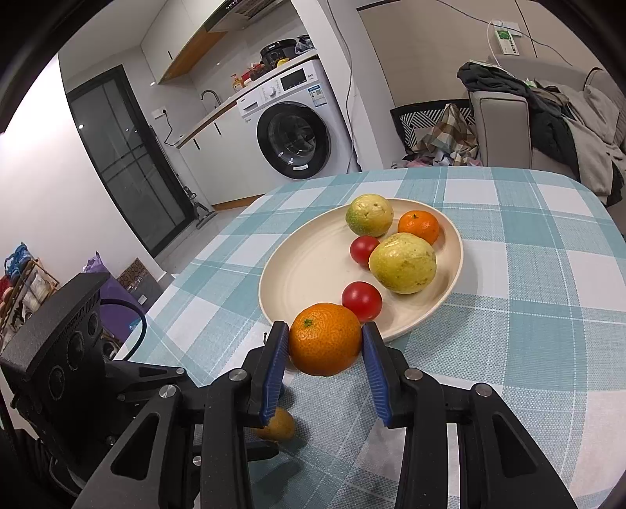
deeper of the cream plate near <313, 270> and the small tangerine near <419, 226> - The cream plate
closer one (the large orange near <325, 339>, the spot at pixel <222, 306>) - The large orange near <325, 339>
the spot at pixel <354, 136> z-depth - 1074 mm
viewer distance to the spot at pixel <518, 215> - 206 mm
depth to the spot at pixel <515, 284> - 155 mm
